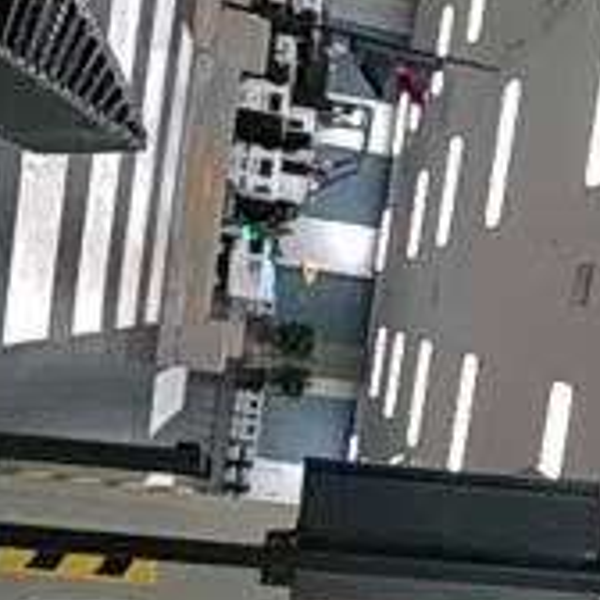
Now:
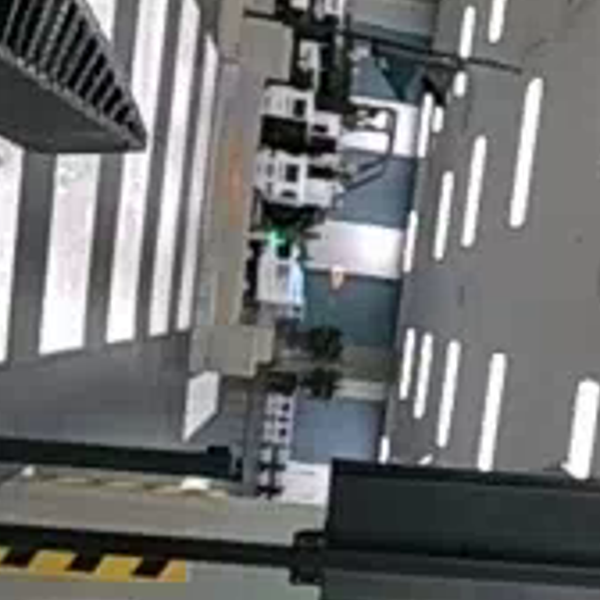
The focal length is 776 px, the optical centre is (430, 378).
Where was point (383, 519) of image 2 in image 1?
[356, 520]
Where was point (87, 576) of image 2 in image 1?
[47, 574]
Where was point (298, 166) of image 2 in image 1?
[272, 160]
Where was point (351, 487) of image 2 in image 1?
[325, 486]
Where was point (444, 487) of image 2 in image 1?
[420, 488]
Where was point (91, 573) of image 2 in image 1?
[52, 571]
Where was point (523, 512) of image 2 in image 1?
[500, 514]
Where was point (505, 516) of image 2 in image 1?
[482, 518]
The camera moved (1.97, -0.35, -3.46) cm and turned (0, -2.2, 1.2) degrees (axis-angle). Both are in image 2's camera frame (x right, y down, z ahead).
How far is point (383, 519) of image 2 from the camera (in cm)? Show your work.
In image 1: (356, 520)
Lens distortion: small
With the camera's turn undone = (356, 520) rotated by (0, 2.2, -1.2) degrees = (389, 521)
Shift in x = 389 − 383 = 6 px, too small to triangulate
Depth ≈ 165.4 cm
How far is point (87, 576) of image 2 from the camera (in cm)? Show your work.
In image 1: (47, 574)
Lens distortion: small
With the camera's turn undone = (47, 574) rotated by (0, 2.2, -1.2) degrees = (87, 578)
Shift in y = 578 − 576 = 2 px, too small to triangulate
Depth ≈ 226.5 cm
